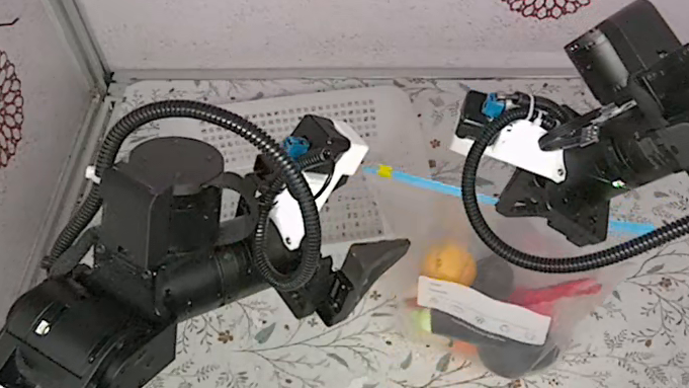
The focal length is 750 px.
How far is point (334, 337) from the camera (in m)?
0.946
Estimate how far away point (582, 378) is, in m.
0.914
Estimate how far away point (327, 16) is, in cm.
119.3
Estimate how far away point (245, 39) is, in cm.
121.8
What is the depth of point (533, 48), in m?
1.264
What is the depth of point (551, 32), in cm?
124.0
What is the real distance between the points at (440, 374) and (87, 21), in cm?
77.5
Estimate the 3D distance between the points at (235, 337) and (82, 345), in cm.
54.0
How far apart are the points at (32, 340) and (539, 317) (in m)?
0.464
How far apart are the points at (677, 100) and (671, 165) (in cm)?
5.1
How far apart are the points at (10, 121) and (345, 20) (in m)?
0.501
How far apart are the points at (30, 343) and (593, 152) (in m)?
0.388
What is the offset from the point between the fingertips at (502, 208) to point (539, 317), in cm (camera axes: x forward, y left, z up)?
6.5, -4.4, -11.3
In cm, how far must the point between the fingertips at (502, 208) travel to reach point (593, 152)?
13.9
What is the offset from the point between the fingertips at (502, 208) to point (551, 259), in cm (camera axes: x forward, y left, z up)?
-19.6, -1.1, -1.7
